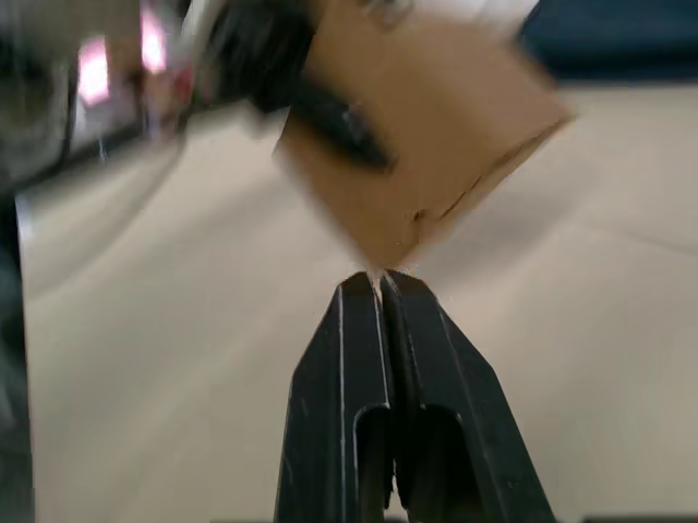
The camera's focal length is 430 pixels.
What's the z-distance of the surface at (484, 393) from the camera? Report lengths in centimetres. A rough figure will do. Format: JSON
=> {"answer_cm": 6}
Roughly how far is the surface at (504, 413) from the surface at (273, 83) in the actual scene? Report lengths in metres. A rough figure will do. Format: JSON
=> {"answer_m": 0.18}
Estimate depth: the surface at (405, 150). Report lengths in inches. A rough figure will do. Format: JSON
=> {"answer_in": 7}
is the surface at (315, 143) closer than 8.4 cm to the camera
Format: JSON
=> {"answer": false}
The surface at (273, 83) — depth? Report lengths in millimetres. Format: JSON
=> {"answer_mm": 195}
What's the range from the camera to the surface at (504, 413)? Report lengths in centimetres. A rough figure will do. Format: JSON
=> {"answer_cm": 6}
